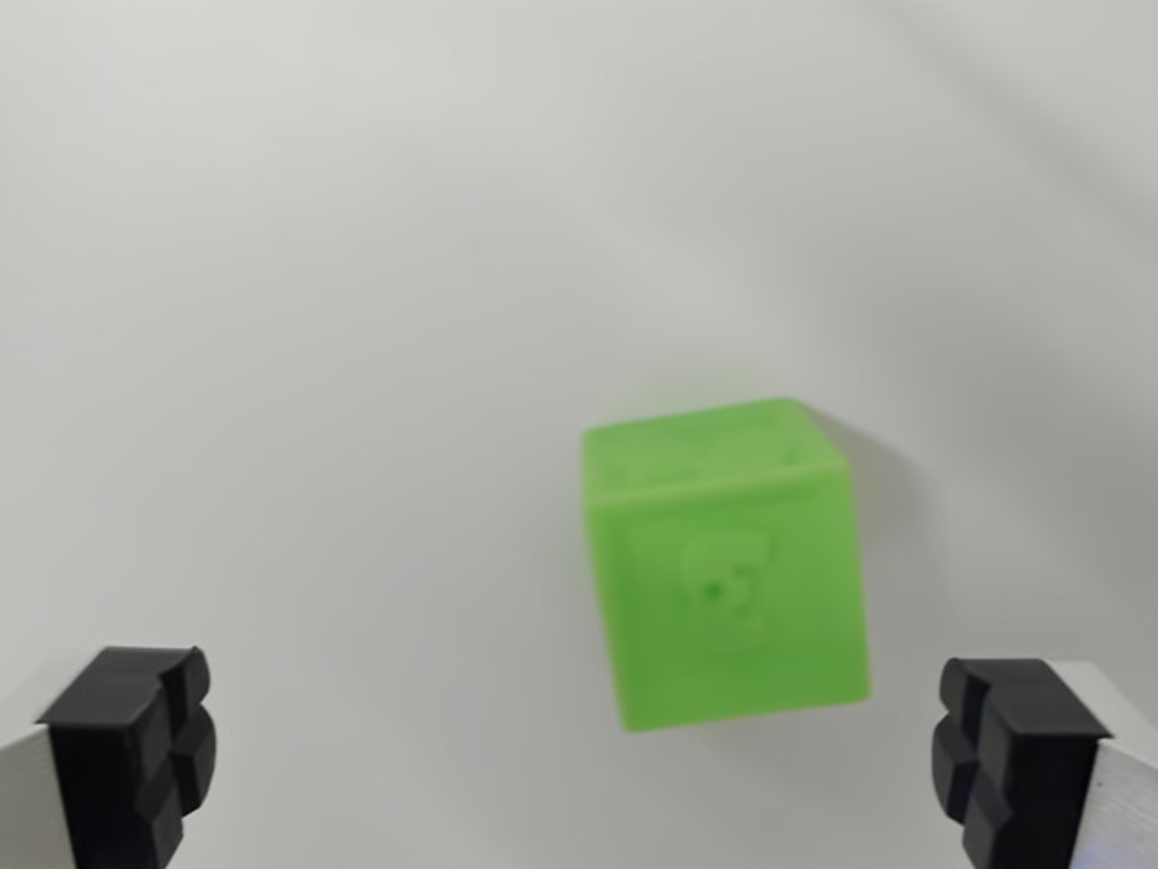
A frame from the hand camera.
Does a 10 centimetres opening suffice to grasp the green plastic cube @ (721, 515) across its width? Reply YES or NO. YES
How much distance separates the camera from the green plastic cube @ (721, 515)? 18.1 centimetres
